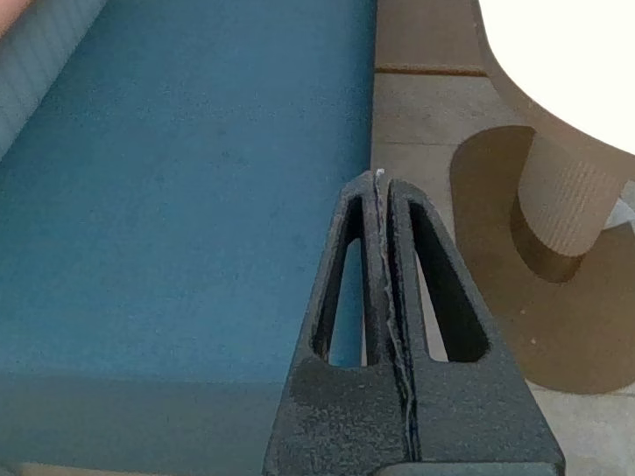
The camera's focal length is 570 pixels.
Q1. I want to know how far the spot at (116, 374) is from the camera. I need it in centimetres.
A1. 59.4

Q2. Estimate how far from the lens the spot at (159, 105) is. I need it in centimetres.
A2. 87.4

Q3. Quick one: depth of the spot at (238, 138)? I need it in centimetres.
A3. 81.7

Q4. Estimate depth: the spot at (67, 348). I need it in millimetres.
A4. 611

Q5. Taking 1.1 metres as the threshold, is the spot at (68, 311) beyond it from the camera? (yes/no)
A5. No.

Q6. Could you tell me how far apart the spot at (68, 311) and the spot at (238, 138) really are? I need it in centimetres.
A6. 32.9

